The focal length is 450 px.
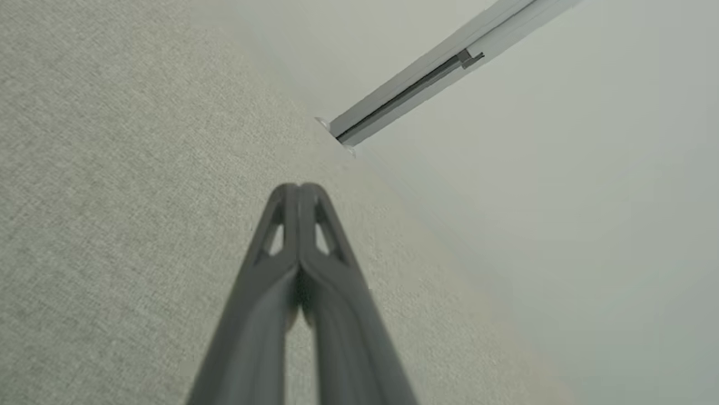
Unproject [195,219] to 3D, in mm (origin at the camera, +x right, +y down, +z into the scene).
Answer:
(-88, 9, 233)

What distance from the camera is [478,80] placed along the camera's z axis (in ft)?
2.339

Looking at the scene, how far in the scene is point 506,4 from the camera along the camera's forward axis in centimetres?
63.8

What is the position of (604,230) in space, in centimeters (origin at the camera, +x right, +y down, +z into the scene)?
(44.4, 4.8, 86.3)

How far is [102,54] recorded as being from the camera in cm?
23.4

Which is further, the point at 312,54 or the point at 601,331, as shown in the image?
the point at 601,331

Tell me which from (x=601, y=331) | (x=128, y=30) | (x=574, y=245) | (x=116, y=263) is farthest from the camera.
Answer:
(x=601, y=331)

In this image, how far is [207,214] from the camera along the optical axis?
0.791 ft

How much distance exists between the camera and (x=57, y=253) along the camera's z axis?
16.7cm

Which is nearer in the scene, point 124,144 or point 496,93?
point 124,144

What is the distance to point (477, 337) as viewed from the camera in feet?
1.512

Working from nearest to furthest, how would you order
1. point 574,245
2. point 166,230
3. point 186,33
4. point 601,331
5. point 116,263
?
1. point 116,263
2. point 166,230
3. point 186,33
4. point 574,245
5. point 601,331

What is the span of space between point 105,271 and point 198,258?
1.95 inches

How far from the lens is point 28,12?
0.207 metres

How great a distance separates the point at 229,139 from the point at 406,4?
46.3 cm

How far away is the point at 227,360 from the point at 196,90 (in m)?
0.266

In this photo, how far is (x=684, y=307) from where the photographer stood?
0.957m

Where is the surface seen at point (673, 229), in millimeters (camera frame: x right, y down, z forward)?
(556, 45, 848)

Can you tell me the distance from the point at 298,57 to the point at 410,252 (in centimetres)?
41.7

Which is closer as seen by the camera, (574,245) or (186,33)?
(186,33)

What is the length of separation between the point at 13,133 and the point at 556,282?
0.967 metres

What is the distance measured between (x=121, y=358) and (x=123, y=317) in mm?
16

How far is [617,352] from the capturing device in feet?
3.462
